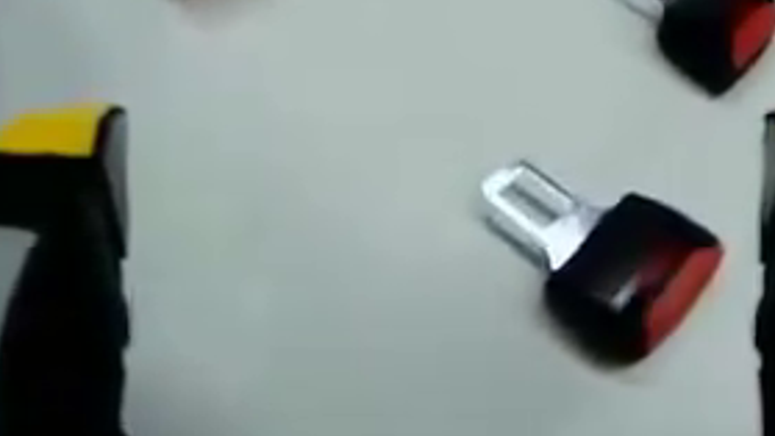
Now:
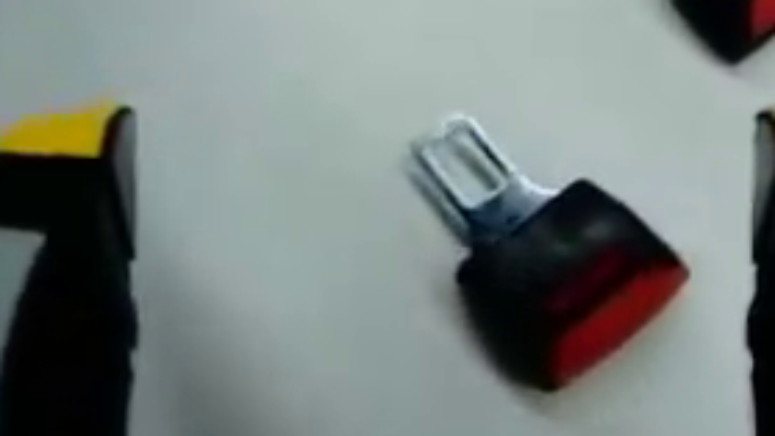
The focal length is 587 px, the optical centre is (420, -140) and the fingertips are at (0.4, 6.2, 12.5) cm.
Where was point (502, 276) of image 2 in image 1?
[579, 278]
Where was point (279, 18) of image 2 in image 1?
[325, 92]
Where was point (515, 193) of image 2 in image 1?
[577, 212]
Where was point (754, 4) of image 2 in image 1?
[732, 46]
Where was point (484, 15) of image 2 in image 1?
[511, 76]
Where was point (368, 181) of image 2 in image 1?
[435, 226]
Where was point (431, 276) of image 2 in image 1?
[512, 293]
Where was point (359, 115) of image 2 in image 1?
[415, 167]
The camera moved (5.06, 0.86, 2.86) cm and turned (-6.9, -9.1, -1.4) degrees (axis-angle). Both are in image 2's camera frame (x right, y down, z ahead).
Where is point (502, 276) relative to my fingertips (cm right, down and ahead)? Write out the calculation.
Same point in image 1: (579, 278)
Lens distortion: too large to triangulate
Depth by eye ≈ 11.6 cm
Right of the camera ≈ 2.0 cm
Down from the camera ≈ 10.2 cm
Offset = (right, down, depth) − fingertips = (2.0, 10.2, 11.6) − (0.4, 6.2, 12.5) = (1.6, 4.0, -0.9) cm
Between the fingers? no
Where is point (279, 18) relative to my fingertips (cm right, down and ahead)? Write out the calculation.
Same point in image 1: (325, 92)
Lens distortion: large, but it has little effect on this depth
Corrected for the turn = (325, 92) rotated by (6.9, 9.1, 1.4) degrees = (416, 10)
Disparity in x = 416 − 279 = 137 px
Pixels from centre = 416 − 420 = -4 px
Depth = (focal length × move right − pixels from centre × move ahead) ÷ disparity = (587 × 5.06 − (-4) × 2.86) ÷ 137 = (2970.22 − (-11.44)) ÷ 137 = 2981.66 ÷ 137 = 21.8 cm
Right of the camera ≈ -5.5 cm
Down from the camera ≈ 6.1 cm
Offset = (right, down, depth) − fingertips = (-5.5, 6.1, 21.8) − (0.4, 6.2, 12.5) = (-5.9, -0.1, 9.3) cm
Between the fingers? no
